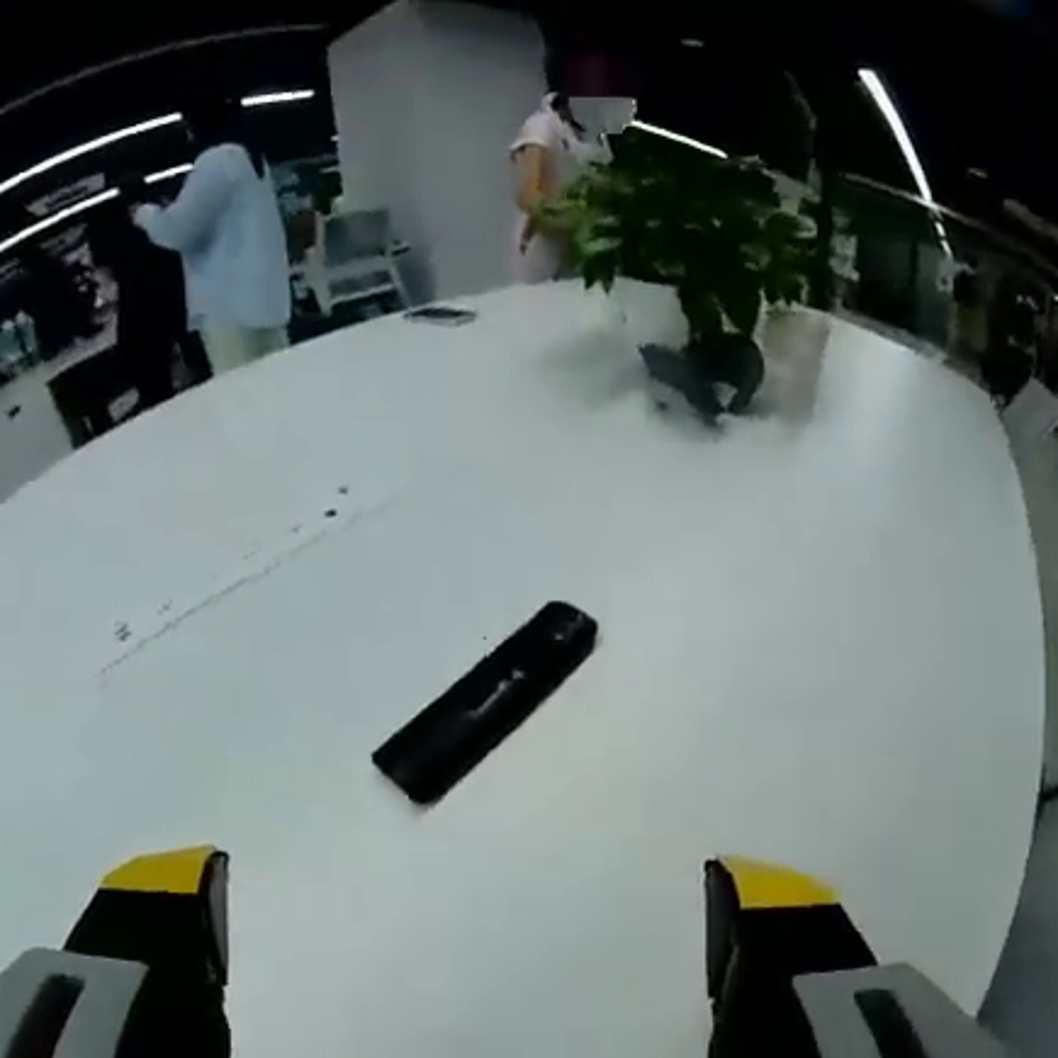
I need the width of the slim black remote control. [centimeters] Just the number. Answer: 4.0
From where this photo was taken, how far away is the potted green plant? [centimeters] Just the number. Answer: 44.2
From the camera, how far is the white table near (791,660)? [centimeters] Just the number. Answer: 28.5
